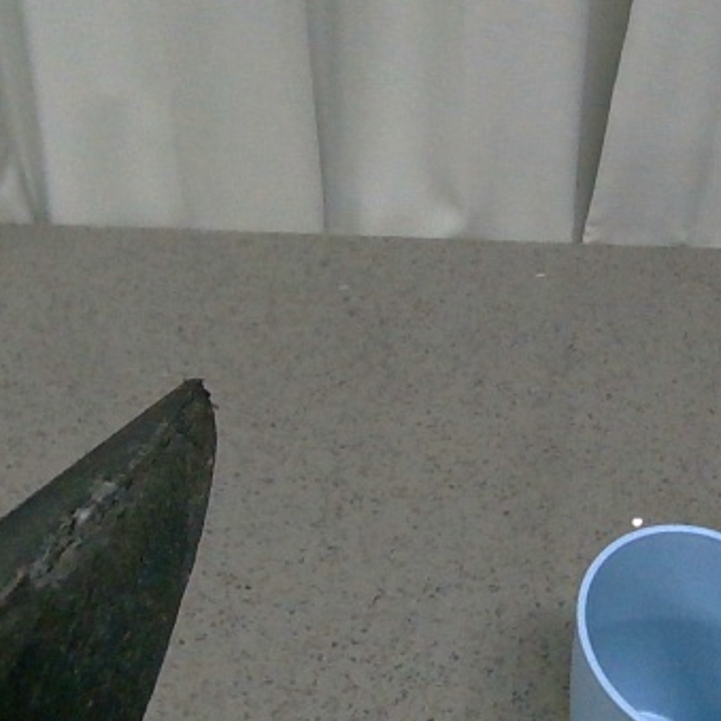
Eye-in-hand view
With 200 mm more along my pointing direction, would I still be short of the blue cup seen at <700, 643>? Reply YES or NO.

NO

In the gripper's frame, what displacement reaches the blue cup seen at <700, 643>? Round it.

7 cm right, 22 cm down, 13 cm forward

